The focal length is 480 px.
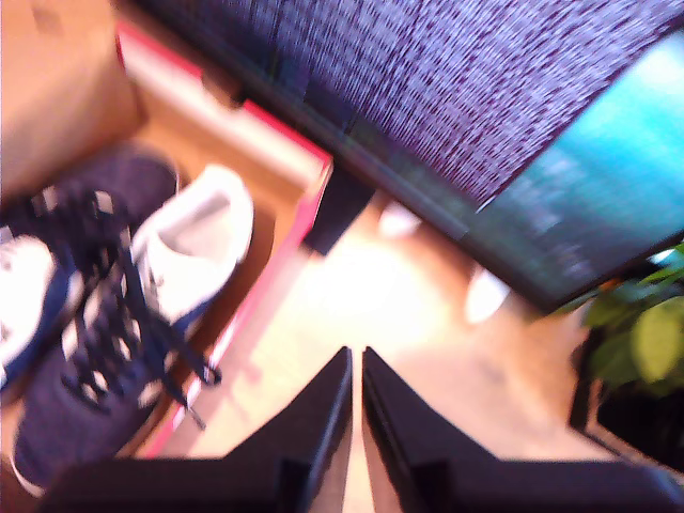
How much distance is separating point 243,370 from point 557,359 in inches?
13.12

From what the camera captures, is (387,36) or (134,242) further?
(134,242)

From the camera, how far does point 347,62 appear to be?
0.343 meters

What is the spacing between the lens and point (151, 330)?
34.5 cm

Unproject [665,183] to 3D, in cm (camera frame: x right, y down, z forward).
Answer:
(18.4, -4.3, 28.3)

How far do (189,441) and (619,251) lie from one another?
1.193ft

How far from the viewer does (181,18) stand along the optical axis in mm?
402

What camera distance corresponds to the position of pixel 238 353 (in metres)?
0.446

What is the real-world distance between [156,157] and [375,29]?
0.785 feet

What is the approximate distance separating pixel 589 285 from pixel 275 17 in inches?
11.96

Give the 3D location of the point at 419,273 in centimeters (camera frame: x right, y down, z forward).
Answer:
(7.7, 1.8, 52.5)

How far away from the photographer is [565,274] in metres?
0.371

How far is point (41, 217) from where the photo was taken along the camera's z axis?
1.206ft

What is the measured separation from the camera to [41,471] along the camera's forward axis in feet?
1.087

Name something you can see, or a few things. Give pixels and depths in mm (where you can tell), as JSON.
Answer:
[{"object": "blue shoes", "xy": [95, 320], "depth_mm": 354}, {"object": "red shoebox", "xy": [290, 215]}]

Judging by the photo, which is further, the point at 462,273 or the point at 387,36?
the point at 462,273

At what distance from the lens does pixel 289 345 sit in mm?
461

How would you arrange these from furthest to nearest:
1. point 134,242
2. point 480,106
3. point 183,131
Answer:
1. point 183,131
2. point 134,242
3. point 480,106
